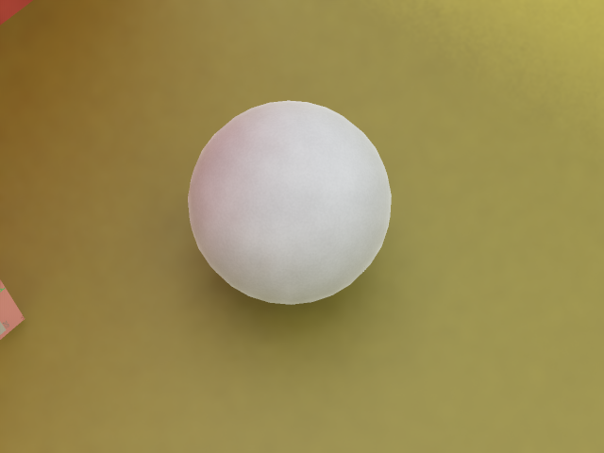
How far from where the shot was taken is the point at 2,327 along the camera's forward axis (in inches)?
13.87

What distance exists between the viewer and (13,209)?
38.1 centimetres

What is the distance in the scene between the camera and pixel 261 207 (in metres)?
0.312

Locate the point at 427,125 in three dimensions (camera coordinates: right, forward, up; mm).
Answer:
(49, 399, 40)

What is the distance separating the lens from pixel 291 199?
310mm

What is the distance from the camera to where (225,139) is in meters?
0.326

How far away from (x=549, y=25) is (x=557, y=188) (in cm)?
7.7

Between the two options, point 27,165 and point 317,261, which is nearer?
point 317,261

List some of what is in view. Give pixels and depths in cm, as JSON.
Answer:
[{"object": "ball", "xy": [289, 202], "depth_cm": 31.0}]

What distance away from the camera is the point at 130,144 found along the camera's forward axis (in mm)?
394

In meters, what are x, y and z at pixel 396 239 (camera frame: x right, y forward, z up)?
(0.035, 0.377, -0.005)

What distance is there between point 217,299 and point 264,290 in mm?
42

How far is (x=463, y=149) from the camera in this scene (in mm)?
394

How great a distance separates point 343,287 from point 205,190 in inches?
2.21

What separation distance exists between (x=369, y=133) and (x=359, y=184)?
0.082 metres

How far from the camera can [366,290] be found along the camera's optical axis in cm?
36.7

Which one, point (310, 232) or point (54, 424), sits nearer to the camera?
point (310, 232)
